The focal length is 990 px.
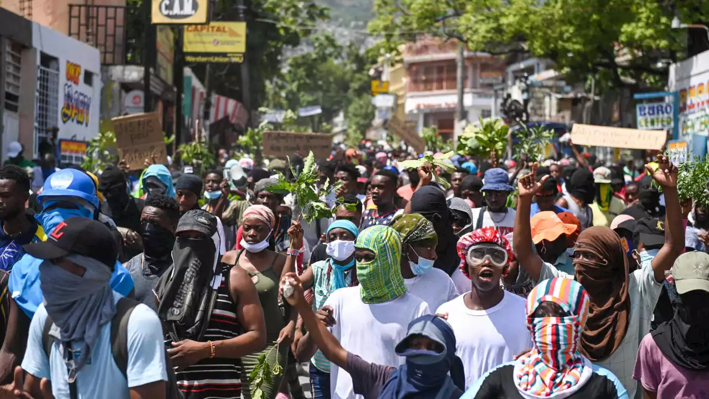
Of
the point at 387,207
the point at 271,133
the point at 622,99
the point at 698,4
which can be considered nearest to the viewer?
the point at 387,207

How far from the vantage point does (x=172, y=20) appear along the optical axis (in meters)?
20.5

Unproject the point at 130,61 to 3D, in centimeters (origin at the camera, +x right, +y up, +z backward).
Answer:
(-684, 422, -3019)

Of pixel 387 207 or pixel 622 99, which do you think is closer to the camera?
pixel 387 207

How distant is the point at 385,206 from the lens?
8.02 meters

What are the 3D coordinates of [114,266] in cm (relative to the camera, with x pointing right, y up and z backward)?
(-90, -25, -371)

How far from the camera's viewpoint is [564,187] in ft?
39.9

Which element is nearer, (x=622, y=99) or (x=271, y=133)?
(x=271, y=133)

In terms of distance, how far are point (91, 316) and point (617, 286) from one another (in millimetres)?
2474

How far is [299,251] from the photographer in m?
6.32

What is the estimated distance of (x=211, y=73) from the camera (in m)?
43.8

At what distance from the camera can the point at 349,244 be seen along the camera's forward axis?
6238 millimetres

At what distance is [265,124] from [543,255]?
15.9 m

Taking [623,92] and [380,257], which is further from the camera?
[623,92]

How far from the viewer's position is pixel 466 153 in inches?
516

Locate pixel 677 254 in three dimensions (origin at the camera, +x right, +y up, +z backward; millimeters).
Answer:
(1636, -276, -5008)

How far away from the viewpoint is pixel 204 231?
4.91 metres

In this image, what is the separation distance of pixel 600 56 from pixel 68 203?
23953 millimetres

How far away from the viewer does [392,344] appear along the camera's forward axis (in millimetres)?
4438

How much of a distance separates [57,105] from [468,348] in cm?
1587

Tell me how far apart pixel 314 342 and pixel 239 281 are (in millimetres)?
549

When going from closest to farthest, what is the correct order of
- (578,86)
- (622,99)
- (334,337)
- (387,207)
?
(334,337) < (387,207) < (622,99) < (578,86)

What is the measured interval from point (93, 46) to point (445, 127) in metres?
56.3
